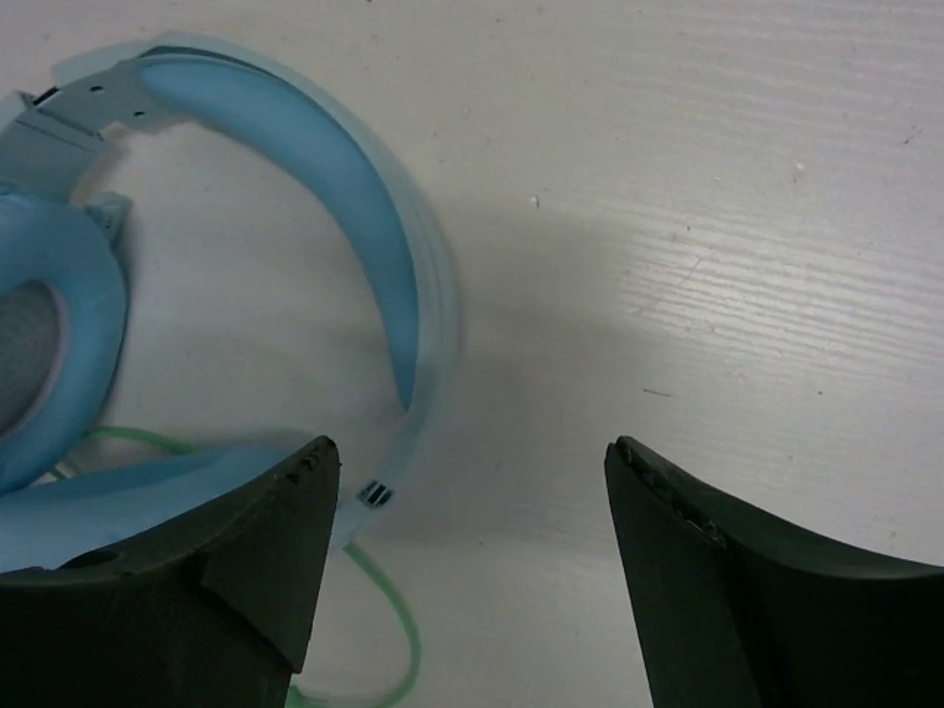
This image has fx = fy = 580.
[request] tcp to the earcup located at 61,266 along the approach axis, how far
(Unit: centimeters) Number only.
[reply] 8.4
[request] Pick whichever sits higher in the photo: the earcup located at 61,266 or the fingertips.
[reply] the earcup located at 61,266
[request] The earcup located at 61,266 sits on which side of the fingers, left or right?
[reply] left
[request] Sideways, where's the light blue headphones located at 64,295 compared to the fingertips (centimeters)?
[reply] left: 15.4
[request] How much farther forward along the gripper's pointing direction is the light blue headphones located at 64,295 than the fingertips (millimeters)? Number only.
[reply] 82
